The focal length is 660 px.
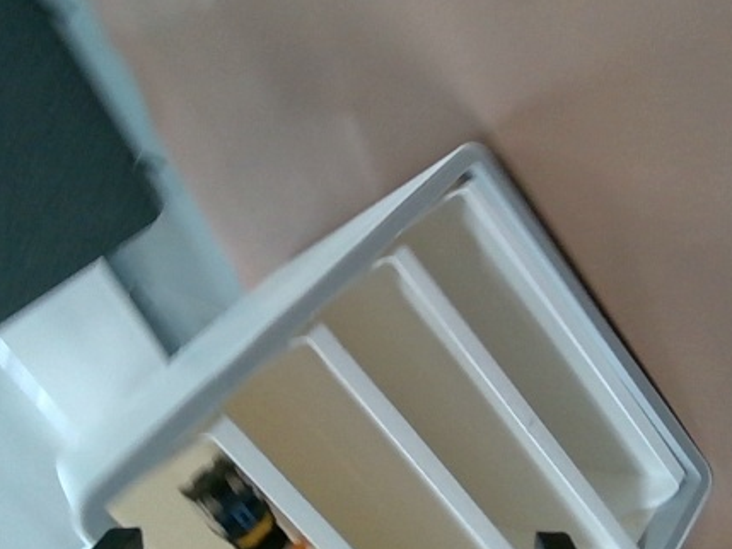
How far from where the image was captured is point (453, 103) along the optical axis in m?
0.400

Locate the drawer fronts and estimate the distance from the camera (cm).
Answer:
(429, 464), 34.0 cm

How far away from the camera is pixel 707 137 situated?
30.4cm

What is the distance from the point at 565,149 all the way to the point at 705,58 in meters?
0.090

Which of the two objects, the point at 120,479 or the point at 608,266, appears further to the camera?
the point at 608,266

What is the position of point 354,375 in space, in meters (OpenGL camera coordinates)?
(-0.006, -0.051, -0.326)

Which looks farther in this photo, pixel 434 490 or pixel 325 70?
pixel 325 70

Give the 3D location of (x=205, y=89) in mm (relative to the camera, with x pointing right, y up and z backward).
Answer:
(-140, 161, -592)

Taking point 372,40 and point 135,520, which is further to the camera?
point 372,40

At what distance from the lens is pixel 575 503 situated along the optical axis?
0.399 meters

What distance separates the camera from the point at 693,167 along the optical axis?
12.50 inches

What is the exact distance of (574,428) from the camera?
1.497ft

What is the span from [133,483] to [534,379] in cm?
27.8

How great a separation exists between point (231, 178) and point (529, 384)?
364mm

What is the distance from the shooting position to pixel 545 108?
35.7 cm

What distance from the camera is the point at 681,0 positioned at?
0.278 m

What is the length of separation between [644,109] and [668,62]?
26mm

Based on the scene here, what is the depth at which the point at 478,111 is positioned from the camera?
0.390 meters
